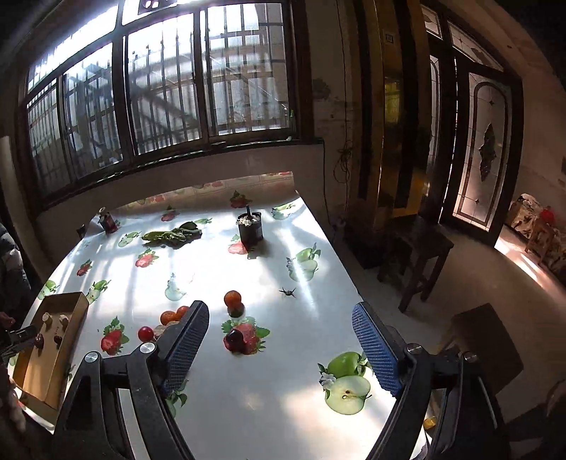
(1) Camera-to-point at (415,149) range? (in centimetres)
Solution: 109.1 cm
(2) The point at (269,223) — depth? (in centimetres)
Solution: 61.2 cm
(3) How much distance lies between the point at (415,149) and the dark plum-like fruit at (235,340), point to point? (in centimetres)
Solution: 143.7 cm
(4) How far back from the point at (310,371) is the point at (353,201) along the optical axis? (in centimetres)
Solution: 128.7 cm
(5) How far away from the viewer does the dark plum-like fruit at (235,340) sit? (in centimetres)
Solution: 29.6 cm
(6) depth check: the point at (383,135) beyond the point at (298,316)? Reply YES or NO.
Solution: YES
